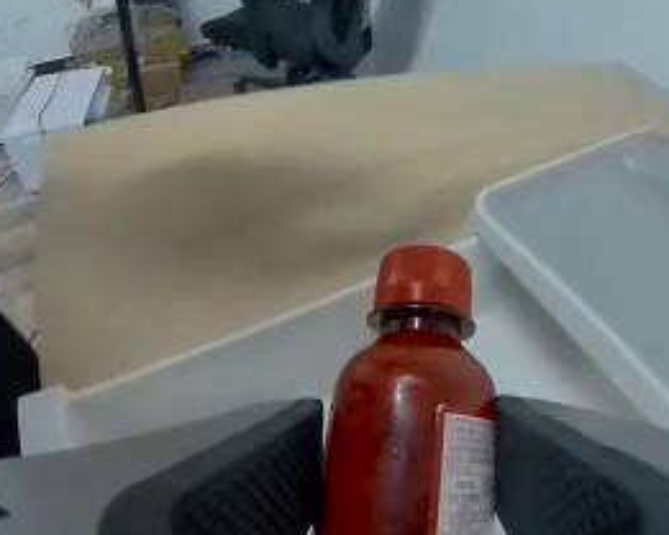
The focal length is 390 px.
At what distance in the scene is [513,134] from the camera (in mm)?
392

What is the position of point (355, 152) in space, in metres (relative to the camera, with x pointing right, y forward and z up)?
(0.017, 0.349, 0.107)

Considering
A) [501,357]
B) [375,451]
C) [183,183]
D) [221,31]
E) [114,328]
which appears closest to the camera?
[375,451]

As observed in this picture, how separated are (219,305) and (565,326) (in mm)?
194

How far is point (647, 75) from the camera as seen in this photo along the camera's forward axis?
0.641 m

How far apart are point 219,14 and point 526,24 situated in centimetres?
202.7

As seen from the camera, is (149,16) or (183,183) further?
(149,16)

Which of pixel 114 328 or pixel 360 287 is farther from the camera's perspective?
pixel 114 328

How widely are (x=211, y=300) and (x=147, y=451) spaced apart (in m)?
0.173

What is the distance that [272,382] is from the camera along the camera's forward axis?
0.181m

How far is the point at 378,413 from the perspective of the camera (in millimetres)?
90

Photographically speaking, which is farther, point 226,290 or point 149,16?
point 149,16

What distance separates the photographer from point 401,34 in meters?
1.490

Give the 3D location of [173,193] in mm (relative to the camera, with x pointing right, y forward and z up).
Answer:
(-129, 301, 56)

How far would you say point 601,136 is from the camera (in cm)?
41.4

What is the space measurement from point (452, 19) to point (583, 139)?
3.545ft

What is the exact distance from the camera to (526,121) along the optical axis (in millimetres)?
416

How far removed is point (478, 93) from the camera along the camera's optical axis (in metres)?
0.449

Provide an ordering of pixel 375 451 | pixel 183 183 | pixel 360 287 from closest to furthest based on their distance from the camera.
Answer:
pixel 375 451
pixel 360 287
pixel 183 183

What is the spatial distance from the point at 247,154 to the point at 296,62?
1.378 meters

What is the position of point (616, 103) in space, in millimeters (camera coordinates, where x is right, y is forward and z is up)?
(462, 492, 264)

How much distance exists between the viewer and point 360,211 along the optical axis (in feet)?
0.987

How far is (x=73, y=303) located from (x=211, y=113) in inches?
8.94
